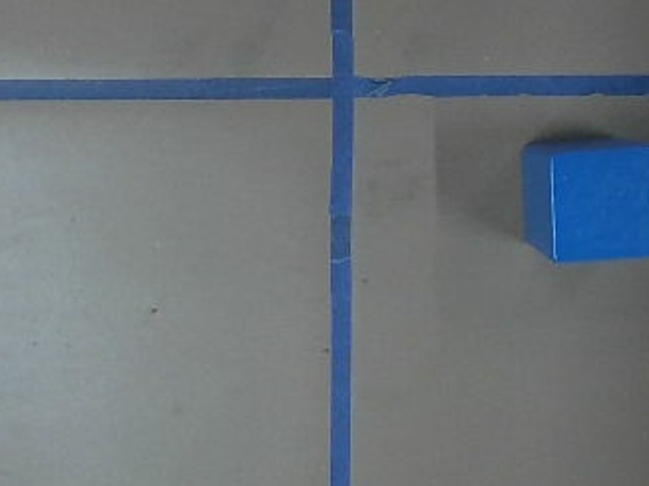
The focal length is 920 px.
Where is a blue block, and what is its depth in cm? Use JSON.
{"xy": [592, 192], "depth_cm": 40.2}
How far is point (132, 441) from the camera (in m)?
0.470
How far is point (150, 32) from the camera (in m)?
0.439
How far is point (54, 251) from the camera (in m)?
0.455
